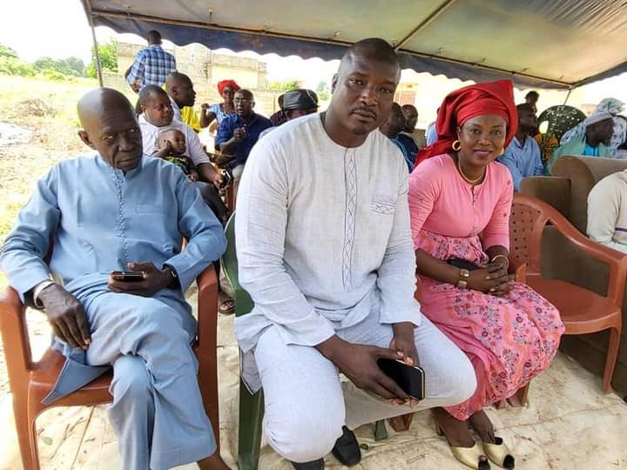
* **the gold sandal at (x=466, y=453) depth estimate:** 1.46m.
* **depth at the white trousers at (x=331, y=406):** 1.11m.
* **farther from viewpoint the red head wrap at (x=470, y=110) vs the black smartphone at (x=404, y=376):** The red head wrap.
